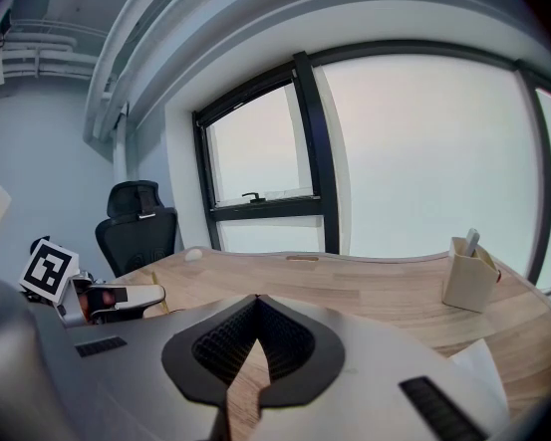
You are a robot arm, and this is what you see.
Input: Would you say the point at (221, 219) sits under 58 cm away from the camera?
[A] No [B] Yes
Output: A
Input: How far does the point at (258, 81) sit from the point at (312, 117)?
[A] 46 cm [B] 13 cm [C] 25 cm [D] 85 cm
Output: A
Input: If I'm looking through this camera, how far away is the point at (258, 81)?
[A] 72 cm [B] 47 cm
Output: A
Input: Kindly provide the distance between the point at (151, 148) and the point at (148, 214).
[A] 41 cm [B] 69 cm
Output: B
Input: Okay, how far behind the point at (312, 117) does the point at (292, 205) sit?
[A] 43 cm [B] 19 cm [C] 28 cm
Output: B
Input: Who is nearer to the camera, the point at (151, 148) or the point at (148, 214)?
[A] the point at (148, 214) [B] the point at (151, 148)
Output: A
Input: Camera distance of the point at (195, 144)?
[A] 279 cm [B] 166 cm [C] 471 cm [D] 98 cm
Output: D
